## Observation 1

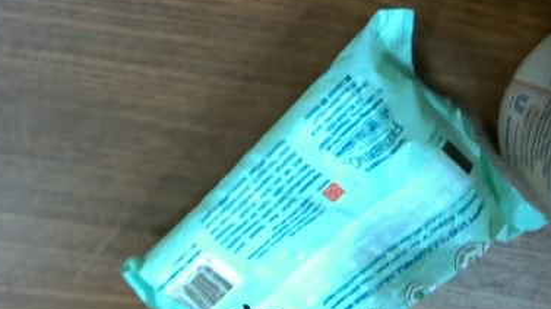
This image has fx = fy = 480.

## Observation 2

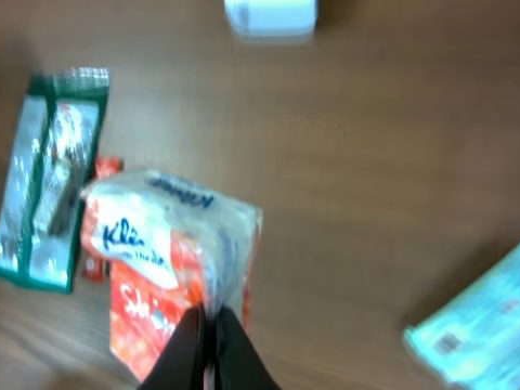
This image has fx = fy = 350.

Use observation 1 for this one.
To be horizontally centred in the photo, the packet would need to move left.
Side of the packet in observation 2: left.
